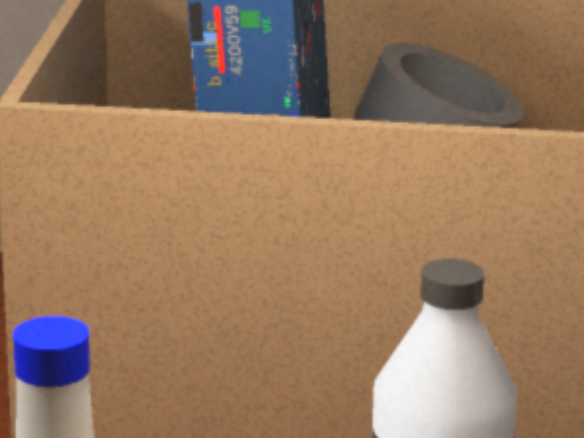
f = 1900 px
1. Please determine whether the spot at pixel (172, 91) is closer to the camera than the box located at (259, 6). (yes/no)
no
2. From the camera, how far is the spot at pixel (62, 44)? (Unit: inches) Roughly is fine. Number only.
47
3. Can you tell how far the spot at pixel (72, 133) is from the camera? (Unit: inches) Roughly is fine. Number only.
42
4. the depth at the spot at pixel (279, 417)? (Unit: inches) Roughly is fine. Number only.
44
